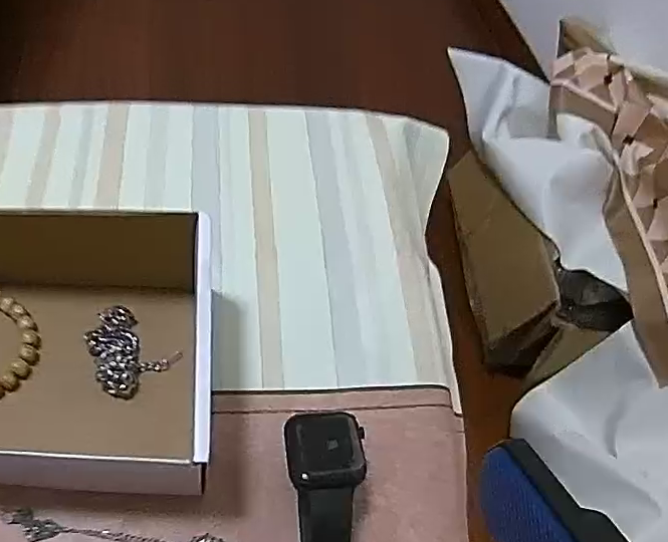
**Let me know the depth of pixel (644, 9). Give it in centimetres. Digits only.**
77.0

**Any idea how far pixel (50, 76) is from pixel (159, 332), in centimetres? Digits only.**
85.1

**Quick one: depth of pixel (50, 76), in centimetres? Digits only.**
96.0

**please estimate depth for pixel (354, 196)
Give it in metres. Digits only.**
0.377

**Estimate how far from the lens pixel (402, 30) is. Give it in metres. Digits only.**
1.185

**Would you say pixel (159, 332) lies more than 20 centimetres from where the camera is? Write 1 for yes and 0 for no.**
1

